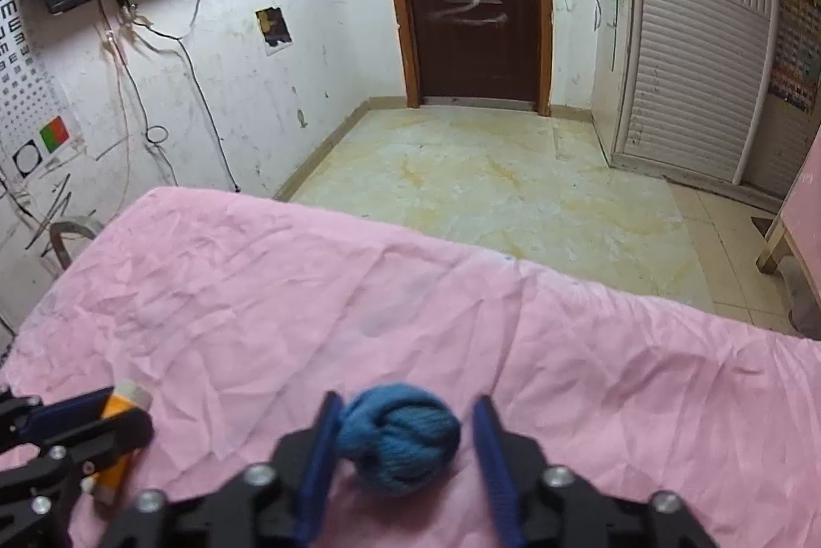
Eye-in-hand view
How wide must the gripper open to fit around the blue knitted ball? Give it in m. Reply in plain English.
That'd be about 0.031 meters.
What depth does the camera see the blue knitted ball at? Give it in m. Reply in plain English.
The depth is 0.099 meters.
